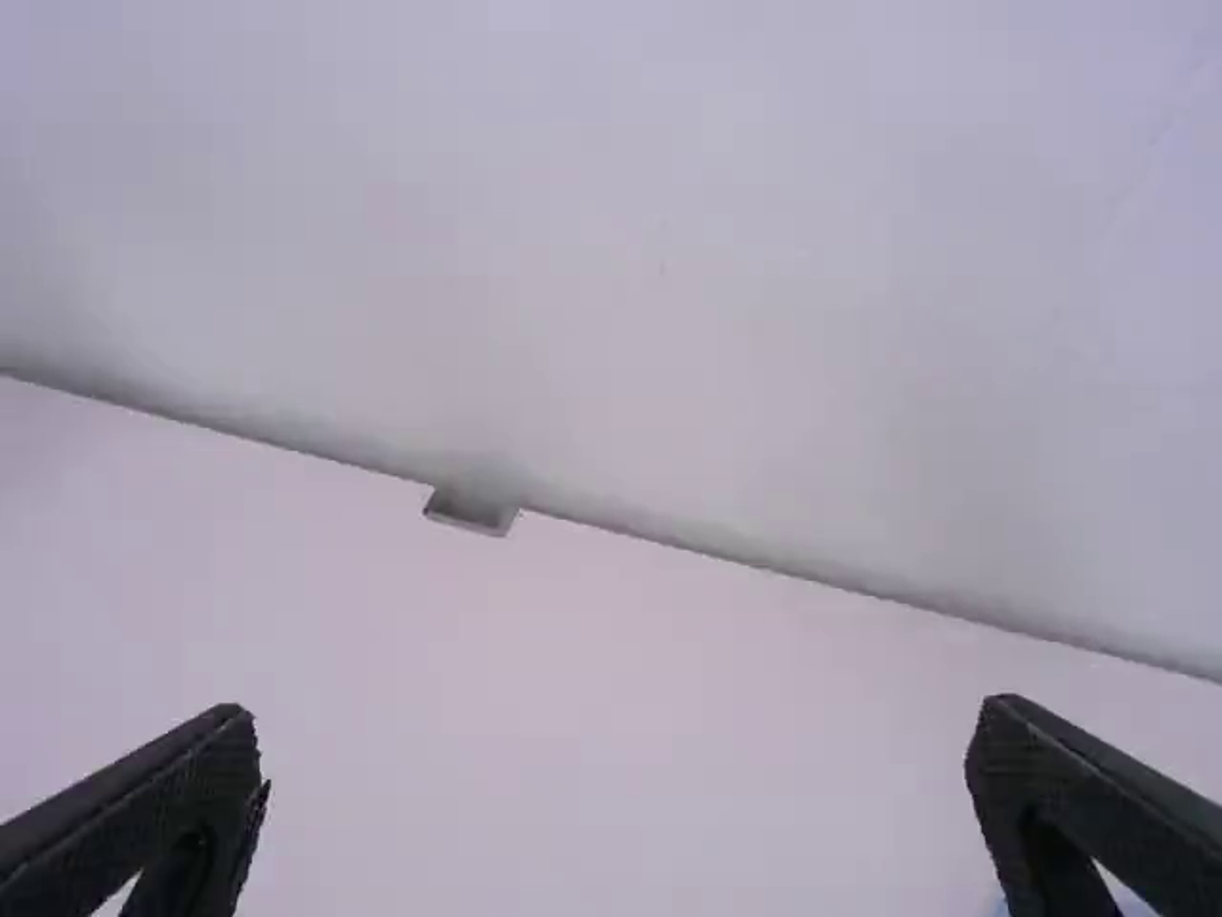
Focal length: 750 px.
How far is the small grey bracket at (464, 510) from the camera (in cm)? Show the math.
Real size ≈ 6.6 cm
Edges: (428, 500), (511, 524)
Size in pixels = √((511 − 428)² + (524 − 500)²) = 86 px
Distance from the camera = focal length × real size / size in pixels = 750 × 6.6 / 86 = 57.6 cm
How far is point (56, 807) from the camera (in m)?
0.067
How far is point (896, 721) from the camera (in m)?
0.448
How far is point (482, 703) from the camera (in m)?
0.441
